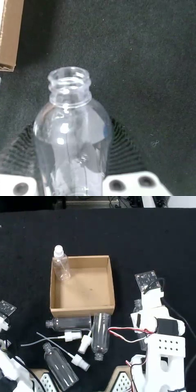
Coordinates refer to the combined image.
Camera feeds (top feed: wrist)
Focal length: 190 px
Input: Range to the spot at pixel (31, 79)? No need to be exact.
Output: 7 inches
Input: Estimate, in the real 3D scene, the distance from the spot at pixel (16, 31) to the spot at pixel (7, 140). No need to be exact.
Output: 4 inches
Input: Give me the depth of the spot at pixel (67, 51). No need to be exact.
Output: 7 inches
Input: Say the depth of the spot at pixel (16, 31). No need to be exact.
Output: 6 inches
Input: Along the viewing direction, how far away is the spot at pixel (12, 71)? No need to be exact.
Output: 6 inches
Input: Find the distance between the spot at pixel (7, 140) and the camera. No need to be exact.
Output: 7 inches
